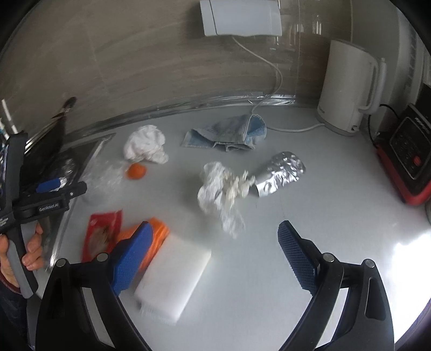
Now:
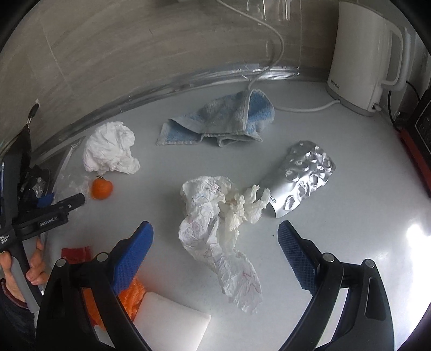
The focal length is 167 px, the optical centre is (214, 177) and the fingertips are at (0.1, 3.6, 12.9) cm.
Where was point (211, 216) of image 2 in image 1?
[218, 188]
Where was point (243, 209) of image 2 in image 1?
[237, 184]
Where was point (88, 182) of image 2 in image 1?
[125, 166]
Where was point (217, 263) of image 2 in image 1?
[219, 213]
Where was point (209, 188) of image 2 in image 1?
[219, 168]
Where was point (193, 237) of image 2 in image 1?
[205, 199]
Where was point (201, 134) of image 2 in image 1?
[214, 141]
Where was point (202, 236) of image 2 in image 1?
[211, 199]
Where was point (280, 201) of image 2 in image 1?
[262, 184]
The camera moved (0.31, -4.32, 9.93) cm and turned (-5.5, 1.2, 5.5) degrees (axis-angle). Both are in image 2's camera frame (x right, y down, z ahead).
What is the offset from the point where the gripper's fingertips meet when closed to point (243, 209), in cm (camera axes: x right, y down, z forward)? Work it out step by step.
In image 1: (237, 184)
Lens distortion: small
With the camera's turn undone = (237, 184) rotated by (5.5, -1.2, -5.5) degrees = (233, 166)
Disparity in y = 166 - 209 = -43 px
Pixels from centre = 166 - 177 = -11 px
Depth = (focal length · move down - pixels from centre · move ahead) / disparity = (167 · (-4.32) - (-11) · 9.93) / (-43) = (-721.44 - (-109.23)) / (-43) = -612.21 / (-43) = 14.2 cm
Right of the camera = (x - centre x) · depth / focal length = (243 - 214) · 14.2 / 167 = 2.5 cm
Down from the camera = (y - centre y) · depth / focal length = (209 - 177) · 14.2 / 167 = 2.7 cm
From the fingertips = (right, down, depth) - fingertips = (2.5, 2.7, 14.2) - (0.1, 3.6, 12.9) = (2.4, -0.9, 1.3) cm
Between the fingers? maybe
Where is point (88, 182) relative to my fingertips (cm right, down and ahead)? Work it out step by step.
In image 1: (125, 166)
Lens distortion: too large to triangulate
Depth by eye ≈ 20.4 cm
Right of the camera ≈ -19.7 cm
Down from the camera ≈ 0.7 cm
From the fingertips = (right, down, depth) - fingertips = (-19.7, 0.7, 20.4) - (0.1, 3.6, 12.9) = (-19.8, -2.9, 7.5) cm
Between the fingers? no
